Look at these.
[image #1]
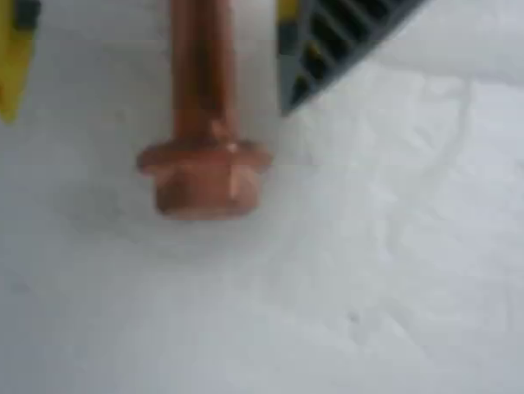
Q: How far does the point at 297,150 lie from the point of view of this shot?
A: 14.5 centimetres.
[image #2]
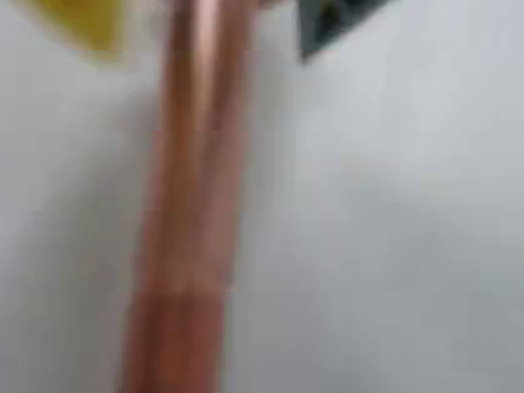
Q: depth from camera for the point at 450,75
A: 12.9 centimetres.
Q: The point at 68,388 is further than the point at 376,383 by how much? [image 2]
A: 4.2 centimetres.
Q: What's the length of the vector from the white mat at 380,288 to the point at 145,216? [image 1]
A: 9.0 centimetres.
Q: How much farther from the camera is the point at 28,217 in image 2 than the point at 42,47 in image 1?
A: 4.2 centimetres.
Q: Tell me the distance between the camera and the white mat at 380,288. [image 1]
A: 14.6 centimetres.
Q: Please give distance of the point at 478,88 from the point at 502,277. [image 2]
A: 5.0 centimetres.
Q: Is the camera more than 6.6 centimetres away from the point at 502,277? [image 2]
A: Yes.
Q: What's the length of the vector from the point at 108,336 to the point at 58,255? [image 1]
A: 3.5 centimetres.
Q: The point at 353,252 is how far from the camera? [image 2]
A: 15.6 centimetres.
